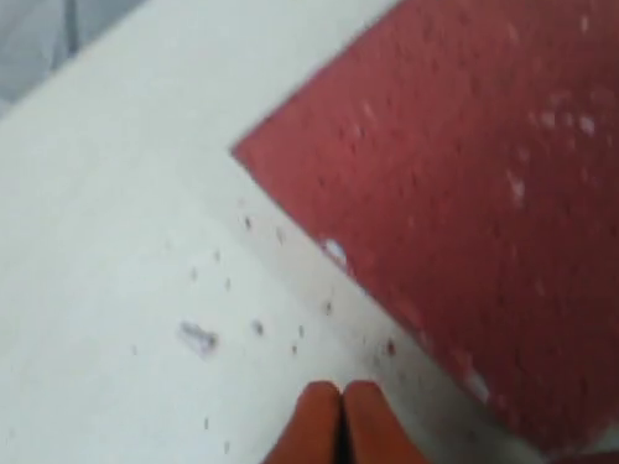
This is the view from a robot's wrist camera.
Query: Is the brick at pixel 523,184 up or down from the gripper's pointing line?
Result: It's up.
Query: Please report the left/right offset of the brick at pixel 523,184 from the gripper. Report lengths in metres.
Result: Something like 0.046 metres to the right.
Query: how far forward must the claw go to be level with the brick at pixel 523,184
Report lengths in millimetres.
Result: That'd be 52 millimetres.
